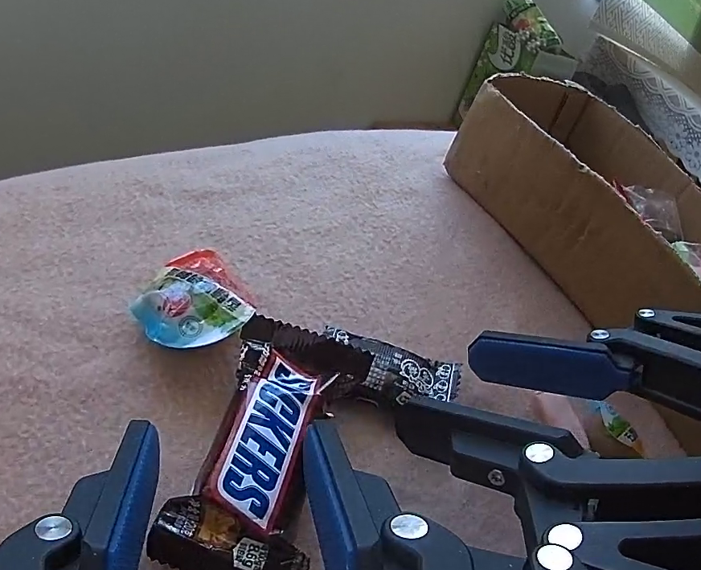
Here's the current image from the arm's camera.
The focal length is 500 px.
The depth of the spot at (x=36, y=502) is 10 centimetres.
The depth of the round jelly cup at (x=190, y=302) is 15 centimetres.
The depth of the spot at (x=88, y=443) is 12 centimetres.
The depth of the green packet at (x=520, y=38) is 81 centimetres.
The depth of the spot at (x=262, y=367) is 14 centimetres.
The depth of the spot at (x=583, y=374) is 15 centimetres.
